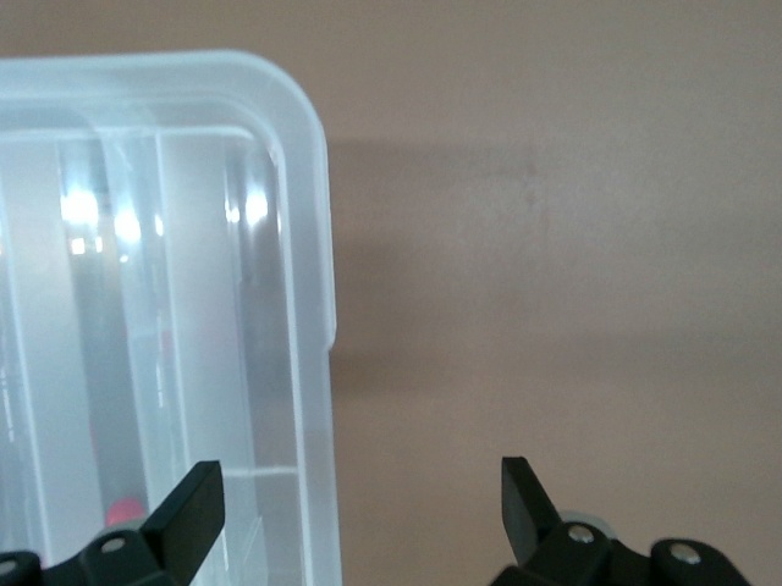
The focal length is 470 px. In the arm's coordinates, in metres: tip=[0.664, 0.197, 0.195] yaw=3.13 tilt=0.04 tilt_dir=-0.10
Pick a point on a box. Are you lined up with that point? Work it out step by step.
Box: at (169, 324)
Spot straight below the gripper: (386, 345)
Error right in the image ≈ -0.141 m
Error up in the image ≈ 0.024 m
Image right, in the arm's axes = (cos(yaw), sin(yaw)) = (cos(3.13), sin(3.13)) = (-1.000, 0.012)
Image up, in the arm's axes = (-sin(yaw), cos(yaw)) = (-0.012, -1.000)
Move = error right × image right + error up × image up = -0.141 × (-1.000, 0.012) + 0.024 × (-0.012, -1.000) = (0.141, -0.026) m
Goal = tip + move = (0.664, 0.197) + (0.141, -0.026) = (0.805, 0.171) m
Distance to move = √(0.141² + (-0.026)²) = 0.143 m
Lined up (within 0.02 m)? 0.143 ≥ 0.02, so no
